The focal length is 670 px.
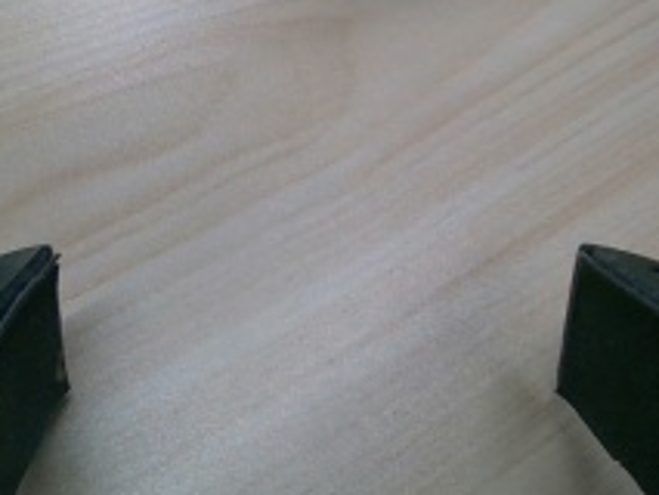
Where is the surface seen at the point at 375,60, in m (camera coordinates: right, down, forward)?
(0.009, -0.040, 0.146)

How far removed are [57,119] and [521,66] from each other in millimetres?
99

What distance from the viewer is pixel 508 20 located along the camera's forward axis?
15.9cm

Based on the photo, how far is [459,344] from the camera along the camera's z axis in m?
0.117

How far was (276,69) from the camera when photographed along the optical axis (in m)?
0.140

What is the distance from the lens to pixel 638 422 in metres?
0.083

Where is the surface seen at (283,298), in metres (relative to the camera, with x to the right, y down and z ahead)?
(-0.008, 0.009, 0.115)

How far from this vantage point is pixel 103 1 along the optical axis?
0.141 meters

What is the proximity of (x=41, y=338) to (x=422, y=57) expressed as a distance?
103 mm

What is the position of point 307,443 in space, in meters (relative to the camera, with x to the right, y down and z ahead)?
(-0.004, 0.030, 0.104)

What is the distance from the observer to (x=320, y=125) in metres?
0.134

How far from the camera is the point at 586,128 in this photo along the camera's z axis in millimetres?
146

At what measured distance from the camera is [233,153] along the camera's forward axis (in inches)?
5.02

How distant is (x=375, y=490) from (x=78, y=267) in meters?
0.060

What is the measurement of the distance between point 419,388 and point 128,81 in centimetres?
8.1

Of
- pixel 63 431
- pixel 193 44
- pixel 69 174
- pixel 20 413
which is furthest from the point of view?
pixel 193 44

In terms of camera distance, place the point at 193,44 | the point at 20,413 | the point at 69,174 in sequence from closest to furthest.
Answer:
the point at 20,413
the point at 69,174
the point at 193,44

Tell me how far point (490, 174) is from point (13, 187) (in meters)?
0.090

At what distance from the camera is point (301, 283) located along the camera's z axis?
0.383ft

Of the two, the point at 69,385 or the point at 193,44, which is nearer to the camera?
the point at 69,385

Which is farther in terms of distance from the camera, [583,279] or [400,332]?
[400,332]

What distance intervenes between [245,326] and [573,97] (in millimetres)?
89

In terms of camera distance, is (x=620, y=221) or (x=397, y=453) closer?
(x=397, y=453)
